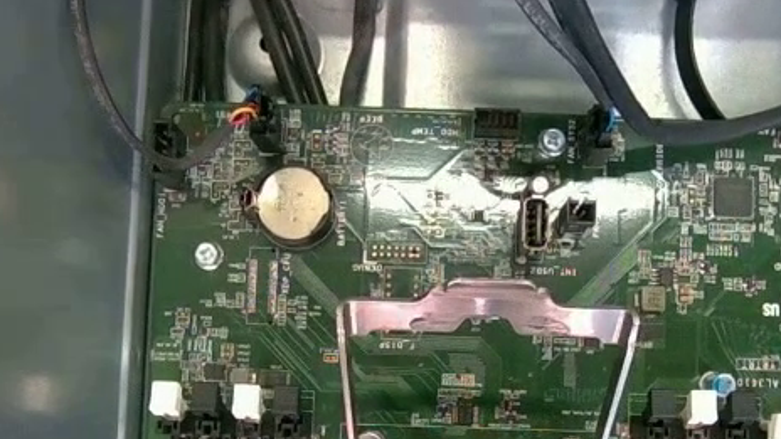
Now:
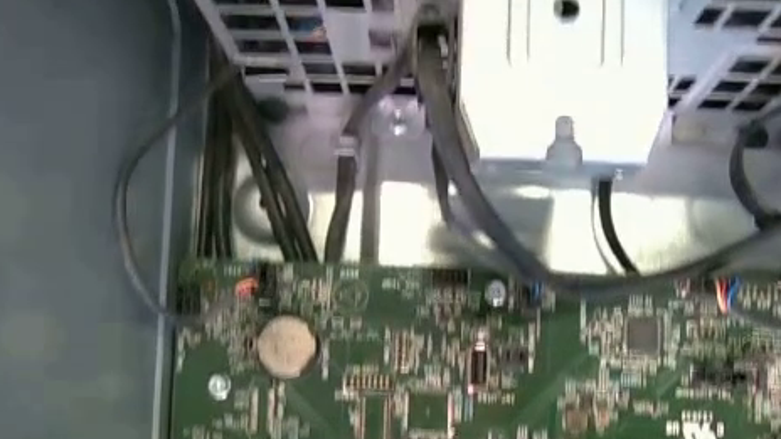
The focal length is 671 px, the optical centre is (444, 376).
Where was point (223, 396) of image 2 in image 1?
[213, 266]
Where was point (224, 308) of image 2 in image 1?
[216, 161]
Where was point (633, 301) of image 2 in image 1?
[721, 155]
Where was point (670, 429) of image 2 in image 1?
[768, 311]
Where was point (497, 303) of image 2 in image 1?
[554, 155]
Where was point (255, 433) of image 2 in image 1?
[252, 313]
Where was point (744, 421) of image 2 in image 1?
out of view
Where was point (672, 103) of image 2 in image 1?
out of view
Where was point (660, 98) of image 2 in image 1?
out of view
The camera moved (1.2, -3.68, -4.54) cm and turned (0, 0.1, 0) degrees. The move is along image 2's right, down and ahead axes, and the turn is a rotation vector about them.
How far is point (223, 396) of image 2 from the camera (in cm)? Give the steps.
Match in image 1: (213, 266)
Lens distortion: small
With the camera's turn undone = (213, 266) rotated by (0, -0.1, 0) degrees = (212, 266)
Shift in y = 266 − 396 = -130 px
Pixels from centre = 266 − 376 = -110 px
Depth = (focal length × move down − pixels from centre × move ahead) ÷ shift = (671 × (-3.68) − (-110) × (-4.54)) ÷ (-130) = (-2469.28 − 499.4) ÷ (-130) = -2968.68 ÷ (-130) = 22.8 cm
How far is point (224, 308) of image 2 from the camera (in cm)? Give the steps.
Match in image 1: (216, 161)
Lens distortion: small
With the camera's turn undone = (216, 161) rotated by (0, -0.1, 0) degrees = (215, 161)
Shift in y = 161 − 308 = -147 px
Pixels from centre = 161 − 376 = -215 px
Depth = (focal length × move down − pixels from centre × move ahead) ÷ shift = (671 × (-3.68) − (-215) × (-4.54)) ÷ (-147) = (-2469.28 − 976.1) ÷ (-147) = -3445.38 ÷ (-147) = 23.4 cm
